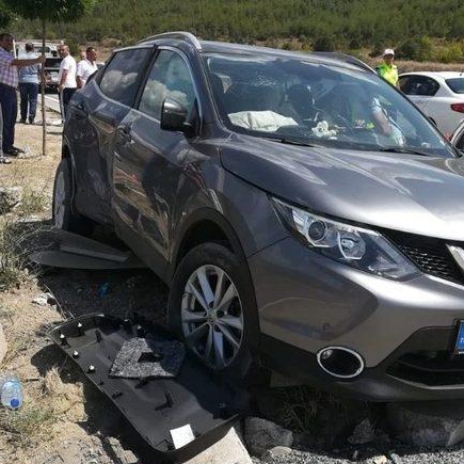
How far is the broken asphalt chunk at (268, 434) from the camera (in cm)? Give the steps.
Endpoints: (243, 437), (293, 437)
Physical size: about 21.8 cm
Apparent size = 293 - 243 = 50 px
Focal length: about 700 px
Distance from the camera = focal length * physical size / apparent size = 700 * 21.8 / 50 = 305.2 cm
